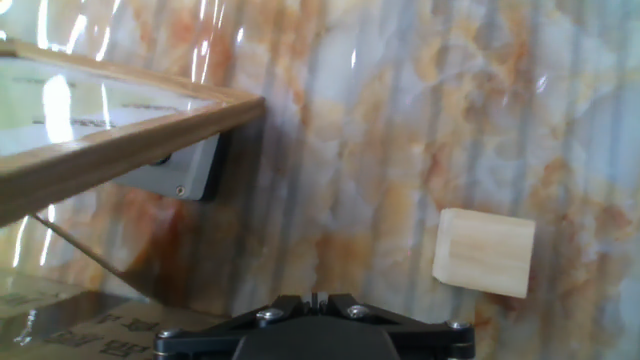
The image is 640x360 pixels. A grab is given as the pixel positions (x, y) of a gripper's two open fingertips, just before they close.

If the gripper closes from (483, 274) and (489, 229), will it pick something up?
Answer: No

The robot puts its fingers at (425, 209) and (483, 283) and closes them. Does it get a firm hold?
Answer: No

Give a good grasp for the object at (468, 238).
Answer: [[469, 302], [483, 198]]

